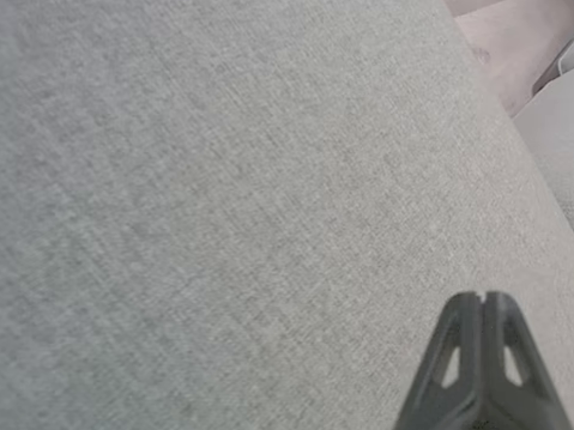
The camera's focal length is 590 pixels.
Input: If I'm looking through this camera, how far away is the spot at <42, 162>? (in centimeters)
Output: I'd estimate 15.1 centimeters.
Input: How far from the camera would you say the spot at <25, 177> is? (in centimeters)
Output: I'd estimate 14.8 centimeters.
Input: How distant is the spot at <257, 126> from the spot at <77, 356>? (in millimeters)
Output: Around 90 millimeters.
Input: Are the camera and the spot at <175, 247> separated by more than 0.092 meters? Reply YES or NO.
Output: YES
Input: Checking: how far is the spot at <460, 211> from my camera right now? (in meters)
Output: The depth is 0.262 meters.
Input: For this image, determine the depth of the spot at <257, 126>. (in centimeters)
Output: 19.8 centimeters.
